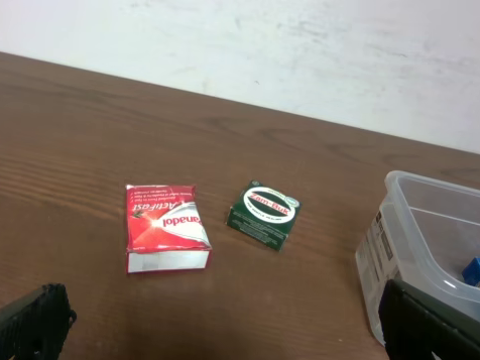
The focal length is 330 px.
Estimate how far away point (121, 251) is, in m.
0.294
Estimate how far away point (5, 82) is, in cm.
50.5
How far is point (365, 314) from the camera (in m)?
0.289
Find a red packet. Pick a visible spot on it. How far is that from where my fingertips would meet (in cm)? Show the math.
Where the fingertips would meet: at (213, 298), depth ≈ 9.5 cm
Red packet: at (168, 245), depth ≈ 26.7 cm
Forward = object depth − fingertip depth = 26.7 − 9.5 = 17.2 cm
Right of the fingertips ≈ -3.8 cm
Down from the fingertips ≈ 1.8 cm
Total distance = √(forward² + right² + down²) = √(17.2² + (-3.8)² + 1.8²) = 17.7 cm
